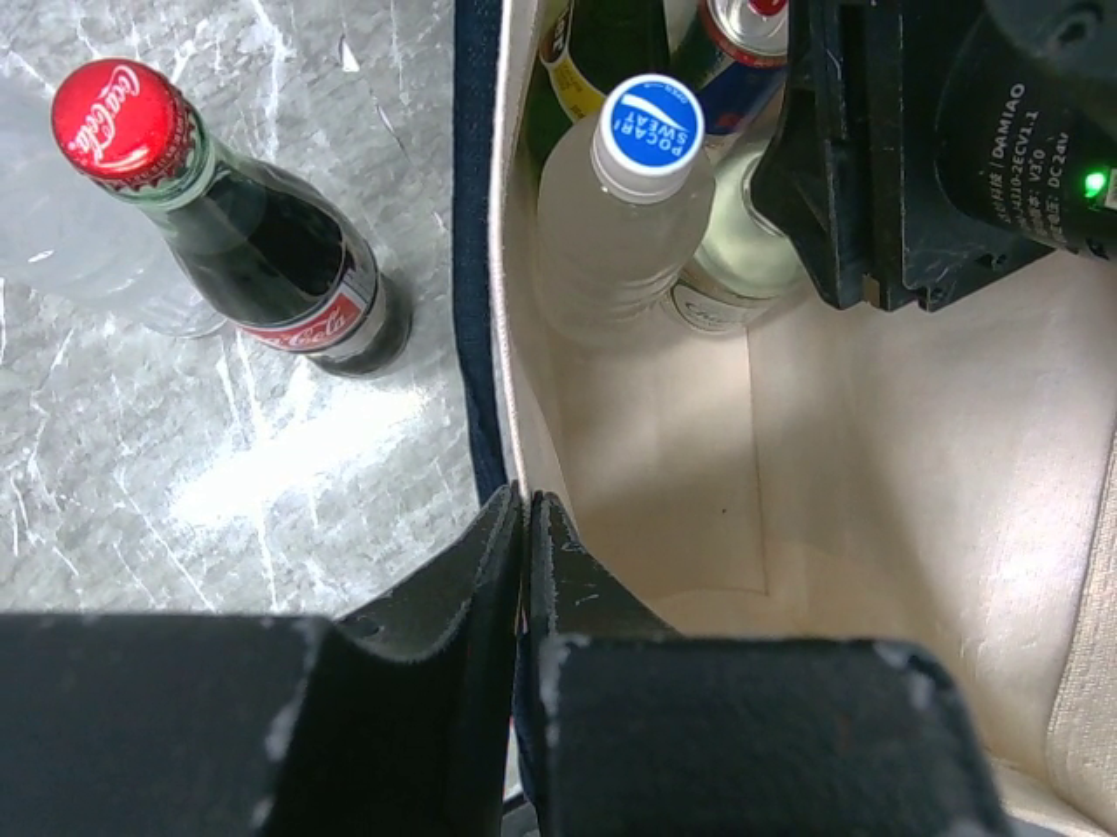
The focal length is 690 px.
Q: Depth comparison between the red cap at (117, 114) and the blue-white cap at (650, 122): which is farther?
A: blue-white cap
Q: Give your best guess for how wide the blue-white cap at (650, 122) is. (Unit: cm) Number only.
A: 2.9
